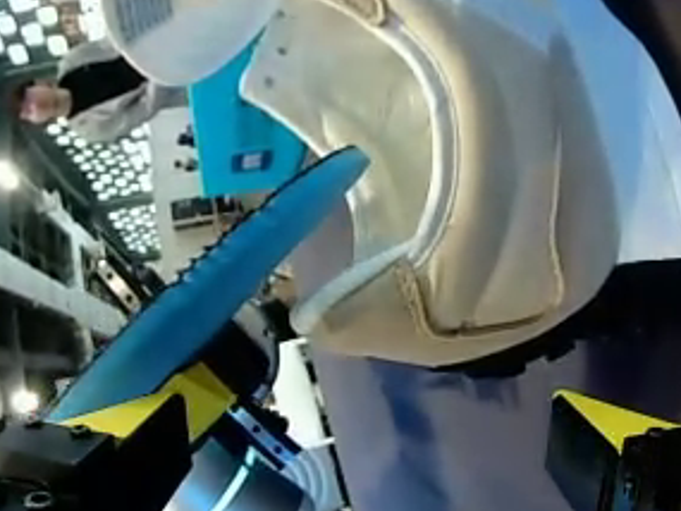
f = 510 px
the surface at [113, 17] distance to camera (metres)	0.146
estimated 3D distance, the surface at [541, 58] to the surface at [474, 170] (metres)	0.037
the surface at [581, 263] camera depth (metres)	0.120
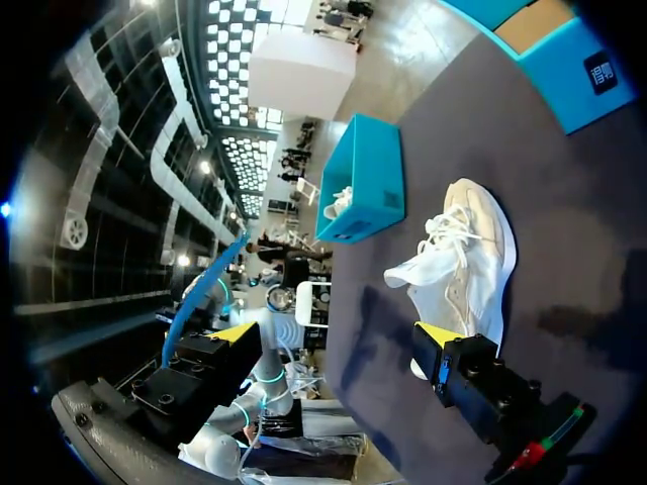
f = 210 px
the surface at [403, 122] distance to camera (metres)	0.521
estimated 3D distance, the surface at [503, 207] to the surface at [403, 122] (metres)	0.422
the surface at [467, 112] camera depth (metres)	0.292
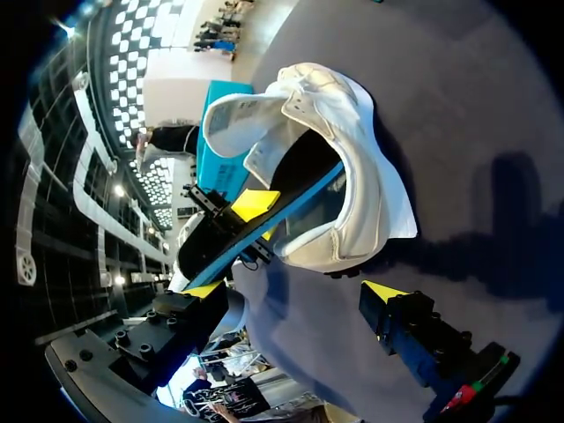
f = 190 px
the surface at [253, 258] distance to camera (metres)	0.224
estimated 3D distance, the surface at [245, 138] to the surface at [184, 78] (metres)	5.393
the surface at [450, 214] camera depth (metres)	0.119
